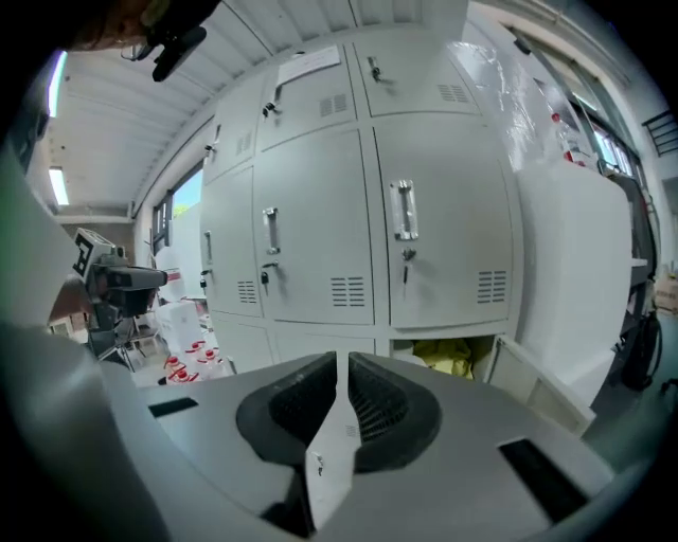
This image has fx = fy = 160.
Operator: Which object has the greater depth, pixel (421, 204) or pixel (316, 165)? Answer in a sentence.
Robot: Between pixel (421, 204) and pixel (316, 165), the object deeper in the scene is pixel (316, 165).
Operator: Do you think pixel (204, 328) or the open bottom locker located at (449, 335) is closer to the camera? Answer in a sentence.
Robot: Of pixel (204, 328) and the open bottom locker located at (449, 335), the one in front from the camera's view is the open bottom locker located at (449, 335).
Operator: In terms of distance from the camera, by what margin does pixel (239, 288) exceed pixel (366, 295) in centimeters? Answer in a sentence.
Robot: The offset in depth of pixel (239, 288) relative to pixel (366, 295) is 10.0 cm.
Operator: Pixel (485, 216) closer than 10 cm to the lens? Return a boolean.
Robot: false
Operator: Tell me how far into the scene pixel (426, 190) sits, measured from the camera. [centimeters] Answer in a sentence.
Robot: Along the camera's viewing axis, pixel (426, 190) is 27.2 cm out.
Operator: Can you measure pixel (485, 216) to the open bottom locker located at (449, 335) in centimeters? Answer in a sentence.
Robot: The estimated distance from the open bottom locker located at (449, 335) to pixel (485, 216) is 25.6 cm.
